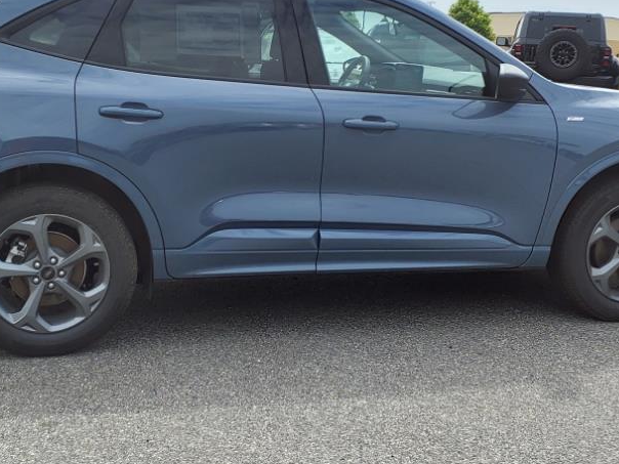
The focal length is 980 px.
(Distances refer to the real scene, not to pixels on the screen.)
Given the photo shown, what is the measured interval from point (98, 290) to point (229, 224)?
2.10 feet

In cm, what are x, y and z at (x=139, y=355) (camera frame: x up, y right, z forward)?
(-55, -75, 434)

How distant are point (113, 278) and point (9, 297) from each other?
0.46 metres

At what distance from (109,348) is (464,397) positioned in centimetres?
161

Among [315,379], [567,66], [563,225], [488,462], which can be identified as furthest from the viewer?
[567,66]

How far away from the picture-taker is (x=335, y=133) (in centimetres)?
441

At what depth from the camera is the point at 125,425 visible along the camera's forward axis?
140 inches

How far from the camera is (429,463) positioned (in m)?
3.31

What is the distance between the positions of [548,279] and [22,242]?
10.7ft

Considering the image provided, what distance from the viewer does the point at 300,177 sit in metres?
4.41

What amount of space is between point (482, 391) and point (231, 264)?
123cm

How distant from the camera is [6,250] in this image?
13.6ft

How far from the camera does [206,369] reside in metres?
4.20

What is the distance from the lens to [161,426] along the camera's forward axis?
3.57m

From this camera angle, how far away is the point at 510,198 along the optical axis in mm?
4730

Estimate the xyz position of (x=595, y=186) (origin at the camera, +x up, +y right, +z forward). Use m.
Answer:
(0.23, 1.41, 4.90)

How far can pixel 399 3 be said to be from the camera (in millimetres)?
4633

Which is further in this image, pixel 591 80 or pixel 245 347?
pixel 591 80

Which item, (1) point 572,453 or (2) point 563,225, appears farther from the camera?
(2) point 563,225

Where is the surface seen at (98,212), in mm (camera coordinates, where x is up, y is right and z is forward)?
(84, -906, 4170)

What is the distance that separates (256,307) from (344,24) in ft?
5.18

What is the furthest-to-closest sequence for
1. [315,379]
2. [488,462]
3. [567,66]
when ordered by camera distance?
[567,66] → [315,379] → [488,462]
